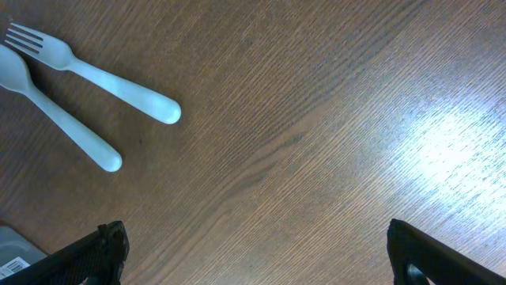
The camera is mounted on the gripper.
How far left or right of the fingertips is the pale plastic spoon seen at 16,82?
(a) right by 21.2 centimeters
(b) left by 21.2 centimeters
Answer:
(b) left by 21.2 centimeters
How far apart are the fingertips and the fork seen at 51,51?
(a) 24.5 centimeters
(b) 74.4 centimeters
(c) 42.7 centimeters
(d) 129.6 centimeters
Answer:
(a) 24.5 centimeters
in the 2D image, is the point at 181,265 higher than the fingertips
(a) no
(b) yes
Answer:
(a) no
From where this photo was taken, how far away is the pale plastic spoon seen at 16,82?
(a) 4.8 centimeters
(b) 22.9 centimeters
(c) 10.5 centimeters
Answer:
(b) 22.9 centimeters
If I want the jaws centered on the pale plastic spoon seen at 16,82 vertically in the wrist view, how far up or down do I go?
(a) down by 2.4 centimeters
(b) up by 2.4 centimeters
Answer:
(b) up by 2.4 centimeters
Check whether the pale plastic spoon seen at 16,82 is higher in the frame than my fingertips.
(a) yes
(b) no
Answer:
(a) yes
